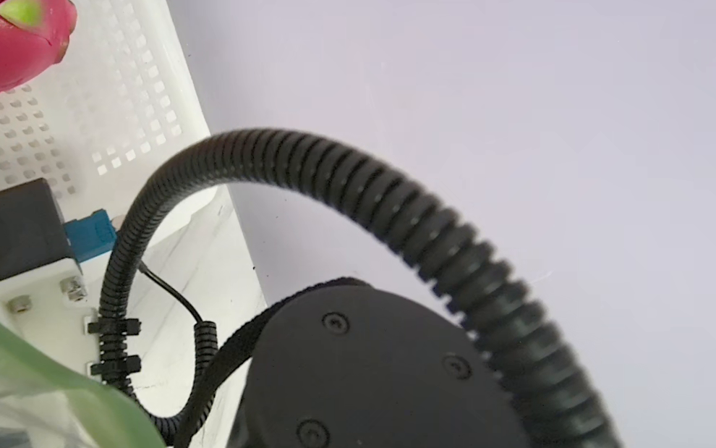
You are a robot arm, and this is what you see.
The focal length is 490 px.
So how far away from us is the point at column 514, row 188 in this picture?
That's 55.0 centimetres.

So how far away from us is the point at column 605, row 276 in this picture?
That's 54.3 centimetres.

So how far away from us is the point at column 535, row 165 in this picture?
That's 54.3 centimetres.

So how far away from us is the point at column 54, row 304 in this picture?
That's 14.7 centimetres.

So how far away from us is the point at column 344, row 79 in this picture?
That's 57.6 centimetres.

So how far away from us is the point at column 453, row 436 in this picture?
That's 10.3 centimetres.

